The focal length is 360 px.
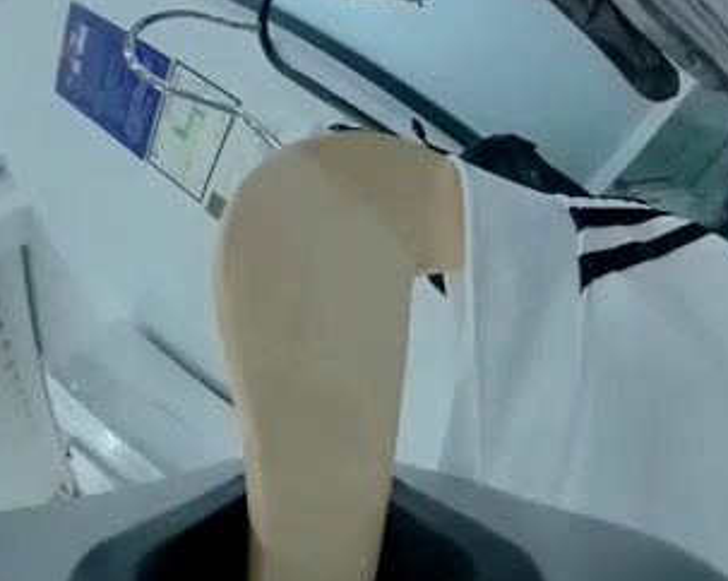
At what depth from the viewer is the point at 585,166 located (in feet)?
2.844

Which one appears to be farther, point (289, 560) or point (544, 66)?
point (544, 66)

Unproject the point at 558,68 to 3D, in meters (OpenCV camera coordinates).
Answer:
(0.495, -0.538, 0.763)

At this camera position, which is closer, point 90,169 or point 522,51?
point 522,51

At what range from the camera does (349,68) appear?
0.817 metres

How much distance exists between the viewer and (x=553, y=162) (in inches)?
34.72

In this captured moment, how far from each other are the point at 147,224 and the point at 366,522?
1.117 metres

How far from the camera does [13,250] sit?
4.121 ft

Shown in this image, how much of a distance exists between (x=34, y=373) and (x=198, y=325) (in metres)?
1.966

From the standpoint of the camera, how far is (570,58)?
744 millimetres

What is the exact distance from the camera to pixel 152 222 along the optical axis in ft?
3.111

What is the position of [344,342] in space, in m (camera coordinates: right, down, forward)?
(-0.005, 0.013, 0.092)

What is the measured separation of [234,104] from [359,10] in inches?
17.14

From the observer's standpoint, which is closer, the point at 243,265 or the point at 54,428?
the point at 243,265

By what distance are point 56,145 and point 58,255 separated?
53.1 centimetres

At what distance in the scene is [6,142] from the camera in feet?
3.233

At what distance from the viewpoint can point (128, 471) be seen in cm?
107.2

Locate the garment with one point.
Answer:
(630,394)
